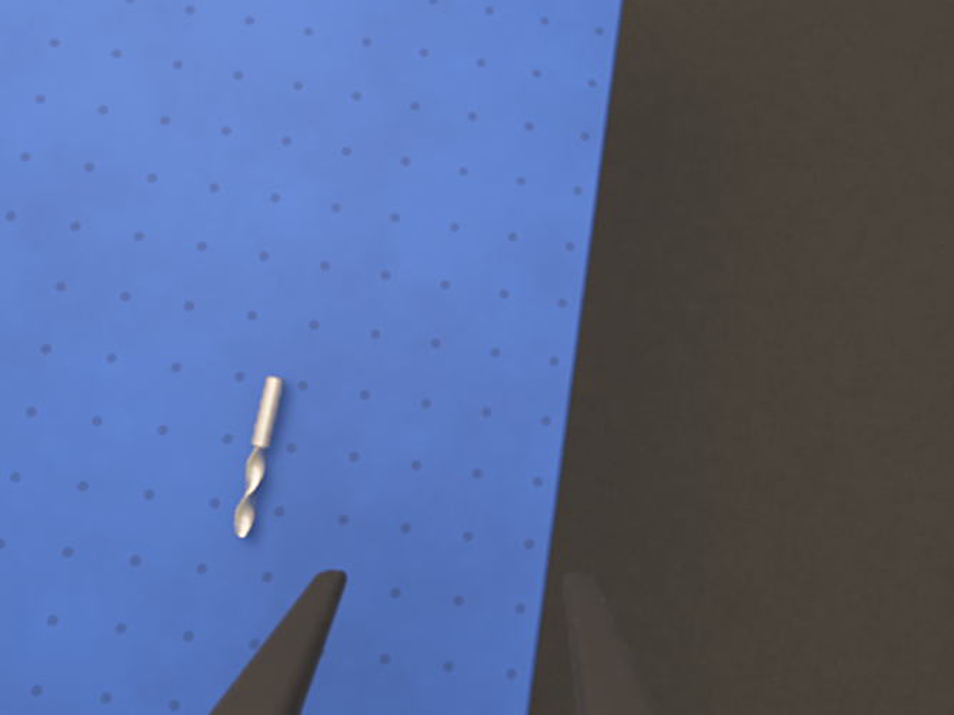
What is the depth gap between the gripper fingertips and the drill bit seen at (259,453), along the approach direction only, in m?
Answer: 0.171 meters.
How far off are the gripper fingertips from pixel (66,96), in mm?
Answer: 346 millimeters.
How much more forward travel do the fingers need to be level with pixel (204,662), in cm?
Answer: 13.5 centimeters.
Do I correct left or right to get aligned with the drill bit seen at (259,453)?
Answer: Left.
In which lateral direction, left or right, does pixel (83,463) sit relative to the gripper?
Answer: Left.
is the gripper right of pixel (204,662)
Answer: Yes.
